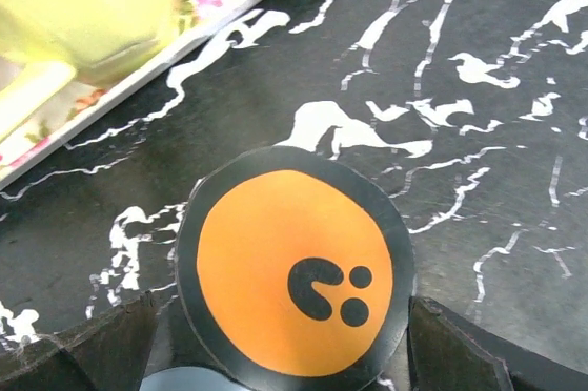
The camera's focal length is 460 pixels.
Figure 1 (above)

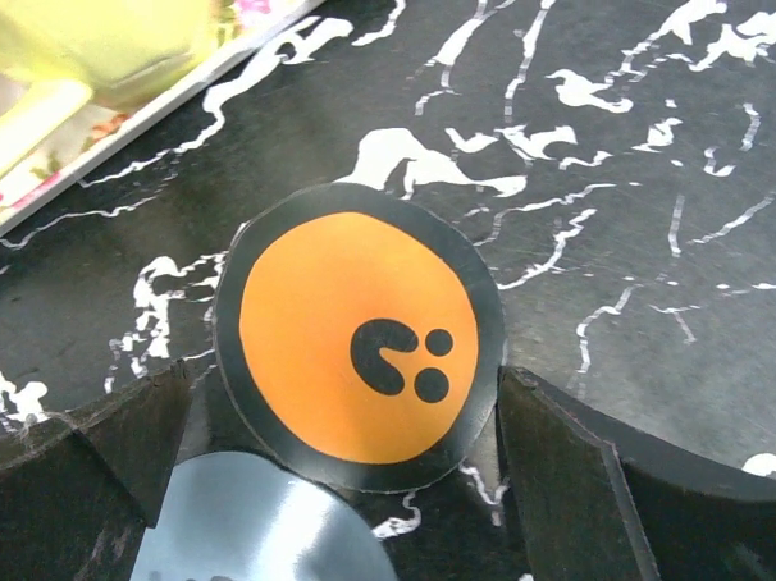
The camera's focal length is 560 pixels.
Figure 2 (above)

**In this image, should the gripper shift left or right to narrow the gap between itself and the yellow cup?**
Left

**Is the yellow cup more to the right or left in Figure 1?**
Left

